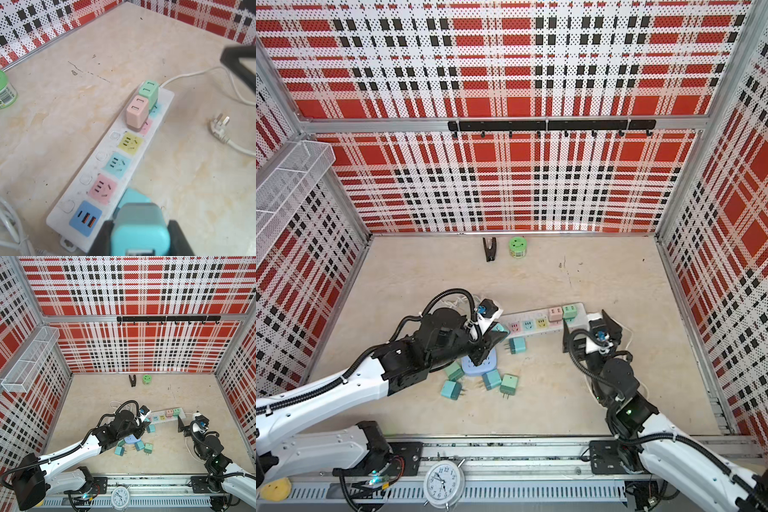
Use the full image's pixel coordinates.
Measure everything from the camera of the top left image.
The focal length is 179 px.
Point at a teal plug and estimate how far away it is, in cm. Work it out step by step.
Pixel: (139, 250)
Edge pixels: (111, 246), (170, 246)
Size in the image = 170 - 111 = 59 px
Physical size ≈ 2.4 cm
Distance from the camera = focal length · physical size / size in the image = 179 · 2.4 / 59 = 7.3 cm
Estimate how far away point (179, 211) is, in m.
0.28
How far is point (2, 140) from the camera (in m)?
0.35
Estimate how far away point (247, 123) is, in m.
0.37
